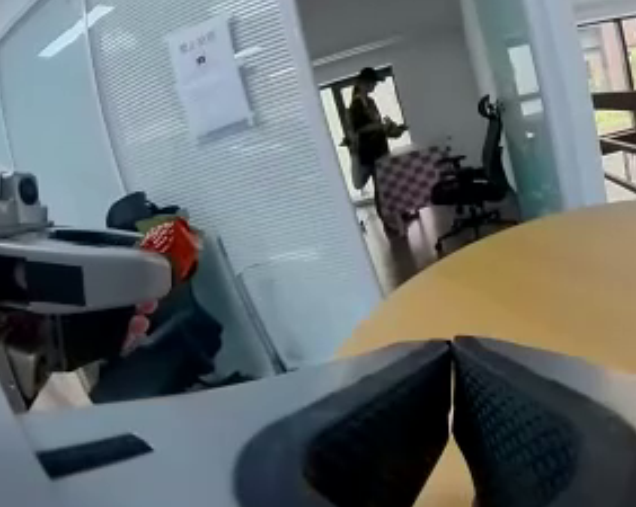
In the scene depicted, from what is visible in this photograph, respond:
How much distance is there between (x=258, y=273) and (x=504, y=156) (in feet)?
5.91

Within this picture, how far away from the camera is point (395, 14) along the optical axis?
3.18m

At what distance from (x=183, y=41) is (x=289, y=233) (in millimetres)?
946

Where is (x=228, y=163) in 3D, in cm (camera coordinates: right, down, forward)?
(-39.1, -36.7, 149.8)

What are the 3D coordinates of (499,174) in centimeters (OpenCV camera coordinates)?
(126.9, -53.9, 214.4)

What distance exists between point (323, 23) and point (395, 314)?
394.0 cm

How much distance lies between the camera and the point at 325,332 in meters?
1.69

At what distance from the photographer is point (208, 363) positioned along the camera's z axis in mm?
1452

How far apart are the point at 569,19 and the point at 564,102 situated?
32.9cm

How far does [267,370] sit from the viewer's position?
6.174 ft

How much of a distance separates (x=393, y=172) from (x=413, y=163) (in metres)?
0.20

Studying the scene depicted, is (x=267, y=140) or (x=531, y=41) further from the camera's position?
(x=267, y=140)

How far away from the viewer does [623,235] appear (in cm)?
48.7

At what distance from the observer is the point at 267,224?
154.9 cm

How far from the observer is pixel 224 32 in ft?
4.23

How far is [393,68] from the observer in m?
3.50

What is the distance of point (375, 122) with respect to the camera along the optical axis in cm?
308.6

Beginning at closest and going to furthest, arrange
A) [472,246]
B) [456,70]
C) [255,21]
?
1. [472,246]
2. [255,21]
3. [456,70]

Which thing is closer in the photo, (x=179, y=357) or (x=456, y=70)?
(x=179, y=357)

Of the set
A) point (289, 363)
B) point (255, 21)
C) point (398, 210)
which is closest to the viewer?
point (255, 21)

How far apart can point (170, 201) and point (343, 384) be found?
69.34 inches

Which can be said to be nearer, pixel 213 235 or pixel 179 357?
pixel 179 357

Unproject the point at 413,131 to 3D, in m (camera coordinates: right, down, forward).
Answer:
(1.076, -1.433, 3.766)
